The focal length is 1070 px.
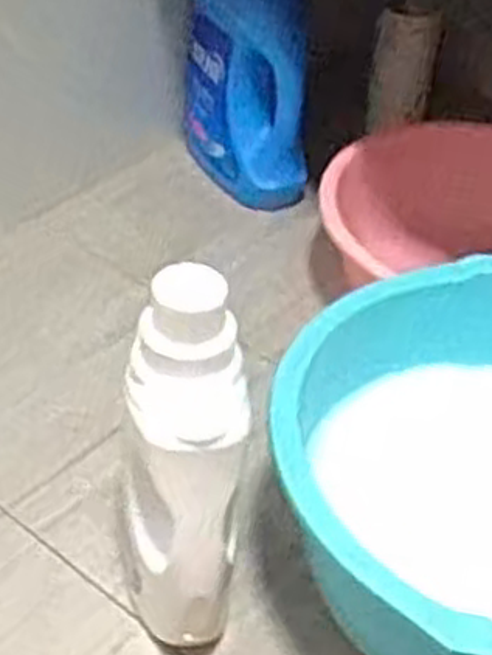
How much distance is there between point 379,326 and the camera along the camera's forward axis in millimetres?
846

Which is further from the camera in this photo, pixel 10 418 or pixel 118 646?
pixel 10 418

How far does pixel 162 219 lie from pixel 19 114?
0.600ft

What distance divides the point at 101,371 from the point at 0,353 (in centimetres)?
9.8

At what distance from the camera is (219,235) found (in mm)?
1141

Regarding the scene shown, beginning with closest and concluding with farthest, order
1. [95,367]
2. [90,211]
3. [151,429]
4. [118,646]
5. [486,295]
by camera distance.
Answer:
[151,429] < [118,646] < [486,295] < [95,367] < [90,211]

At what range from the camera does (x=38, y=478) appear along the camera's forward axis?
88.0 centimetres

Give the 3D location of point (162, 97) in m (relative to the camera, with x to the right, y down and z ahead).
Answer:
(-0.090, -0.246, 1.165)

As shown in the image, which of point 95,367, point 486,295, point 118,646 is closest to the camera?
point 118,646

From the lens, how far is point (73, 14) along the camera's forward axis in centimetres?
109.9

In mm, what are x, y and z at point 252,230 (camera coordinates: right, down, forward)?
(6, -103, 1154)

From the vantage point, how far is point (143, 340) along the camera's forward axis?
66.1cm

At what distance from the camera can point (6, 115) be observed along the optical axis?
1.113 metres

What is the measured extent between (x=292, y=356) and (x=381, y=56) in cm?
63.7

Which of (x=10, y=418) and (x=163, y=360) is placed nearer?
(x=163, y=360)

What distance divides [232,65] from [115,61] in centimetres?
12.2

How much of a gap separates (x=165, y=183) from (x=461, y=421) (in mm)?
437

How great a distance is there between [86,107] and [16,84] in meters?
0.076

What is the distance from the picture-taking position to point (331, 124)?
48.99 inches

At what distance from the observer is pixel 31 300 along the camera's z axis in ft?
3.448

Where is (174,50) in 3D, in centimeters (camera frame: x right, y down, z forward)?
(-7.6, -29.1, 115.2)

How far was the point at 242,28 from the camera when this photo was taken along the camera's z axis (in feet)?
3.695
